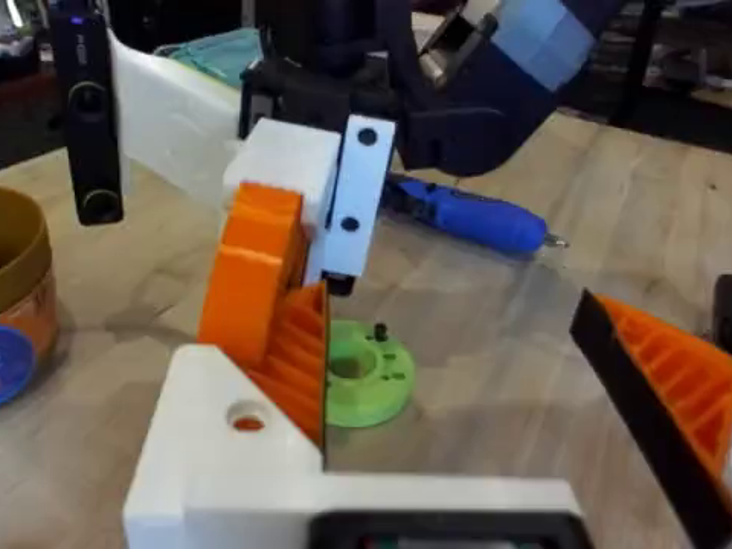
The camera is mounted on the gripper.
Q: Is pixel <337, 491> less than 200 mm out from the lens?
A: Yes
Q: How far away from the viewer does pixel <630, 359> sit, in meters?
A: About 0.123 m
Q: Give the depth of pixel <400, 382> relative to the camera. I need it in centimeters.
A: About 36.3 cm
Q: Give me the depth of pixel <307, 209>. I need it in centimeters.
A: About 15.2 cm
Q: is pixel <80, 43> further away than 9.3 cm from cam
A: Yes
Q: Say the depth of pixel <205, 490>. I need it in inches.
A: About 2.7 in
